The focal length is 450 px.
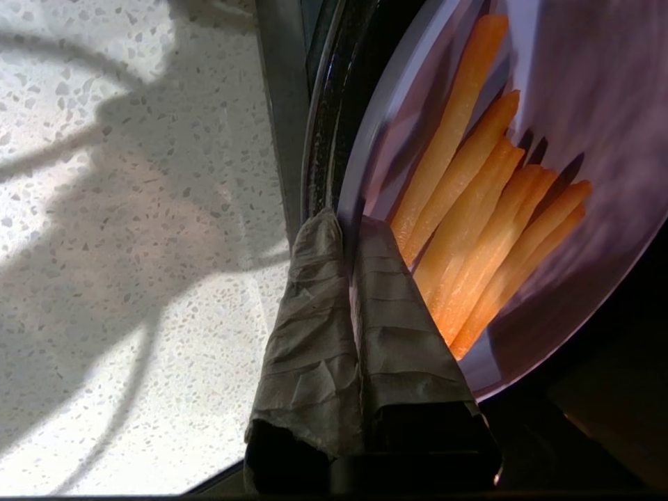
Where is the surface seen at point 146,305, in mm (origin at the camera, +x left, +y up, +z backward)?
(96, -28, -225)

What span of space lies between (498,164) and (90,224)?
6.71 inches

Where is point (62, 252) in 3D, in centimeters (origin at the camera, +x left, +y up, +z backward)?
(11.6, -0.1, -18.7)

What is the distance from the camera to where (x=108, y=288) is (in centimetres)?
20.8

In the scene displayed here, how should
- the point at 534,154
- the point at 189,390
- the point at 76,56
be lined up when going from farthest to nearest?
the point at 189,390 > the point at 534,154 > the point at 76,56

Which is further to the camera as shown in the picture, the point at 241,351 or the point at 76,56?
the point at 241,351

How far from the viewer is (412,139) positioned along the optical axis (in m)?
0.155

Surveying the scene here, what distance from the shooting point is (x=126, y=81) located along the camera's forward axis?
0.167m

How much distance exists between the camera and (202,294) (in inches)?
9.53

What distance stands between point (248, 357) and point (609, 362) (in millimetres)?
209

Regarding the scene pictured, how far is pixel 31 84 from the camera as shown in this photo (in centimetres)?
15.0

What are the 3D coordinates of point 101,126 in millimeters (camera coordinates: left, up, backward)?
(90, 48, -170)

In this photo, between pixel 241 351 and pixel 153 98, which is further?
pixel 241 351

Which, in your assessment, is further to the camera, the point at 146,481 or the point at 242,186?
the point at 146,481

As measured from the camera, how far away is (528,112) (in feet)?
0.628

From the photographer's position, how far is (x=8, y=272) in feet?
0.582

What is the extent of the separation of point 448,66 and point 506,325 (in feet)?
0.455

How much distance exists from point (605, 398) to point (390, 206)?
0.590 feet

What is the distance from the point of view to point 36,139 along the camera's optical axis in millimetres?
160

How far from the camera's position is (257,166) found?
0.219 m

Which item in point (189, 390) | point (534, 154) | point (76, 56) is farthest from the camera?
point (189, 390)

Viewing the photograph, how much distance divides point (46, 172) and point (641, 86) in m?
0.245

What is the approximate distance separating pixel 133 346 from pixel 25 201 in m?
0.097
